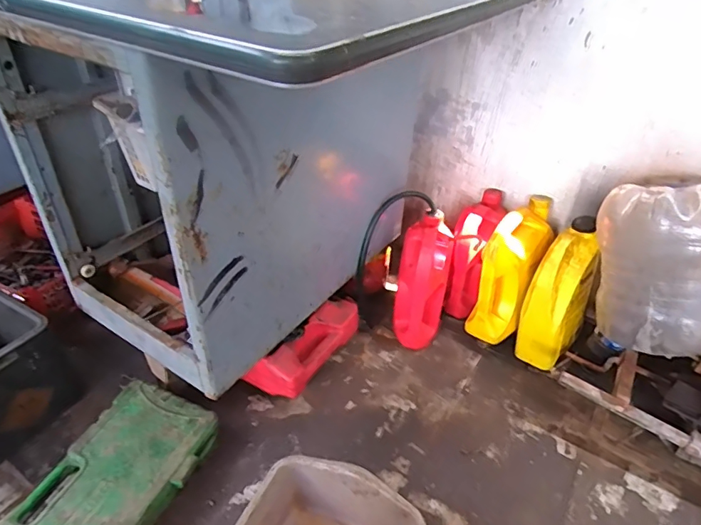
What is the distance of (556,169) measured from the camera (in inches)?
43.85

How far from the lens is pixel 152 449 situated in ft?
2.822

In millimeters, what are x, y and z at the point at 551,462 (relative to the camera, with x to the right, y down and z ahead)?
(402, 401, 977)

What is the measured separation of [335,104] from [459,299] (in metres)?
0.652

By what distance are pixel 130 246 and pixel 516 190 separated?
90.1 cm

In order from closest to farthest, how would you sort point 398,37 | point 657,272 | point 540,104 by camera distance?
point 398,37, point 657,272, point 540,104

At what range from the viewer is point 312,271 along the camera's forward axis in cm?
94.2

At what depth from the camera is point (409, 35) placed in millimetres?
508

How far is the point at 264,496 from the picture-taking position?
2.566 feet

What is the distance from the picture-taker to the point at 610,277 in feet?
3.126

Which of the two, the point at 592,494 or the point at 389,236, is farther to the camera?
the point at 389,236

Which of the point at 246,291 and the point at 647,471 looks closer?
the point at 246,291

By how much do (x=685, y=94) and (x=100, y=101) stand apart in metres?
1.034

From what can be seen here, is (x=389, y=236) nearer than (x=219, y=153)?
No

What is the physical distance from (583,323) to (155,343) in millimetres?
957

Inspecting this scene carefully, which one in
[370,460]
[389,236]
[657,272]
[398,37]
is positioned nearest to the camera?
[398,37]

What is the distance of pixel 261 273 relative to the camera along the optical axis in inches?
31.80

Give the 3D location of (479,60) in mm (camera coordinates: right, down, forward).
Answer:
(283, -445, 1077)

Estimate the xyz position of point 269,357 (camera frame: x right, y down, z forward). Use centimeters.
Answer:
(-16.2, 19.0, 97.8)

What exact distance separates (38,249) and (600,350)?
148.1 centimetres

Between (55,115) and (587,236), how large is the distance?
106.5 centimetres

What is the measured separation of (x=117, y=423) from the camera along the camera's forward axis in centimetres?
89.6

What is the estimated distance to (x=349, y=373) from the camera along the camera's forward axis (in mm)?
1138
